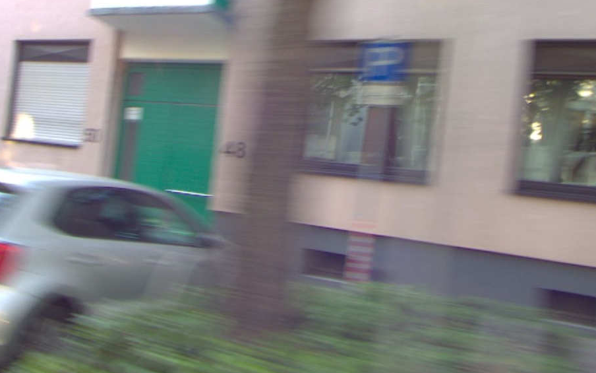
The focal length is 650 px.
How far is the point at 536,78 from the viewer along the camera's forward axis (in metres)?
8.57

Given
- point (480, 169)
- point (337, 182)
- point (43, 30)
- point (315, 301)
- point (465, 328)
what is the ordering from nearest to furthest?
point (315, 301), point (465, 328), point (480, 169), point (337, 182), point (43, 30)

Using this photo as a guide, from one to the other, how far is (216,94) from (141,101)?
1.64m

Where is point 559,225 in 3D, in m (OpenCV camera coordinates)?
(3.26, 0.47, 8.14)

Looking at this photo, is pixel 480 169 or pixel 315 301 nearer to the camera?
pixel 315 301

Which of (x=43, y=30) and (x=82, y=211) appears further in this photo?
(x=43, y=30)

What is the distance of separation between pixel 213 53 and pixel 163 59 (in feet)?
3.61

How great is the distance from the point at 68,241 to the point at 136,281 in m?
0.75

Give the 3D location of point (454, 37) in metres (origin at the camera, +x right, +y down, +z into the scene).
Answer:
(0.67, -0.61, 2.79)

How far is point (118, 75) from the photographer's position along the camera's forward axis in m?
11.9

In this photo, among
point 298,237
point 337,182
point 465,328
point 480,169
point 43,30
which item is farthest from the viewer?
point 43,30

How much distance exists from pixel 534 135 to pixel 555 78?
827 millimetres

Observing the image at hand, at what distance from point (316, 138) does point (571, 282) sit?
5927 mm

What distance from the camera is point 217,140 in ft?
34.6

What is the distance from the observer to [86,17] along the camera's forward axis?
39.8ft

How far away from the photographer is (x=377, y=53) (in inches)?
271

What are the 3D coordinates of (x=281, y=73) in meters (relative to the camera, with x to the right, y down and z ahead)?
(-0.08, -0.52, 3.11)

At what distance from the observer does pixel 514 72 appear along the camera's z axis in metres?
8.50

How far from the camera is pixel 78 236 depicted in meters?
4.62

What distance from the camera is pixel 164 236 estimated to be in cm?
564

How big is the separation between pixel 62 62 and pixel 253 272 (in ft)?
35.0

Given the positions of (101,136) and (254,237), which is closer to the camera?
(254,237)

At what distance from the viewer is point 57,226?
14.5 ft
